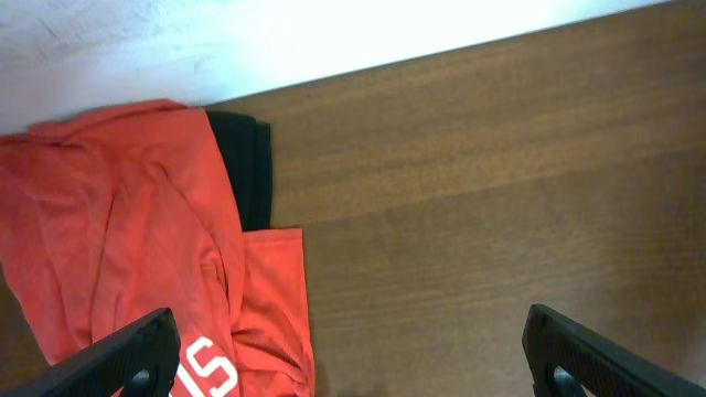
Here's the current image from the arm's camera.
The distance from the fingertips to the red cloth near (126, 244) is thirty-two centimetres.
